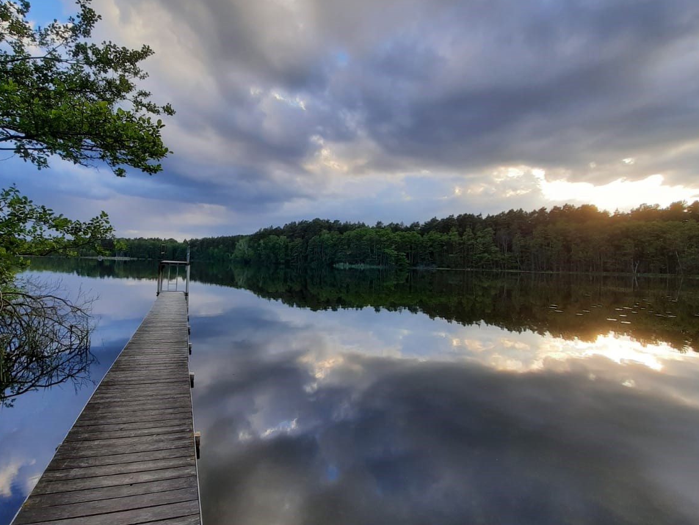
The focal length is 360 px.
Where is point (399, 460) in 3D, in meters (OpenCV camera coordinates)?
(0.69, 3.00, 5.74)

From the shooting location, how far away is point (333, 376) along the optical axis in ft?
31.1

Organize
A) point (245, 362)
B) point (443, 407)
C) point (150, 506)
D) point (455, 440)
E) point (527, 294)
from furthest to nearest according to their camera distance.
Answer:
point (527, 294), point (245, 362), point (443, 407), point (455, 440), point (150, 506)

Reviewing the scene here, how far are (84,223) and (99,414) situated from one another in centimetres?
278

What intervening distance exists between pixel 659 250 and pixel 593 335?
69947 millimetres

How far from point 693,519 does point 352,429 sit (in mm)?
4424

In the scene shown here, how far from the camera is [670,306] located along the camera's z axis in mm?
24826

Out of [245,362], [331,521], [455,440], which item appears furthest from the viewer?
[245,362]

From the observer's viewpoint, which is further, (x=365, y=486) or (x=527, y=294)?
(x=527, y=294)

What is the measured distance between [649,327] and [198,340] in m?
19.0

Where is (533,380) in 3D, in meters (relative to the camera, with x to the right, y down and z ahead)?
(4.51, 2.92, 9.74)

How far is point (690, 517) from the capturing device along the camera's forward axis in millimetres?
4921

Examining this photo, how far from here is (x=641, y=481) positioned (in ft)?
18.5

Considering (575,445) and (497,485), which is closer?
(497,485)

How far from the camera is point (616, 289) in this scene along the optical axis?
129 feet

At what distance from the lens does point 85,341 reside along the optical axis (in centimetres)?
1059

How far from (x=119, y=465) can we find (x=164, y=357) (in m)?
4.21

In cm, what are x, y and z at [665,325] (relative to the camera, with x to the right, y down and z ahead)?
(1402, 275, 1799)

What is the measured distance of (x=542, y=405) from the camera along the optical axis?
820 cm

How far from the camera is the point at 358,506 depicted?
4642 millimetres

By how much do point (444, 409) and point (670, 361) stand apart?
8.63 meters

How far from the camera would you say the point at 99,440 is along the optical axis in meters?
4.33

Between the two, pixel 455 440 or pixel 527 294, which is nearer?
pixel 455 440
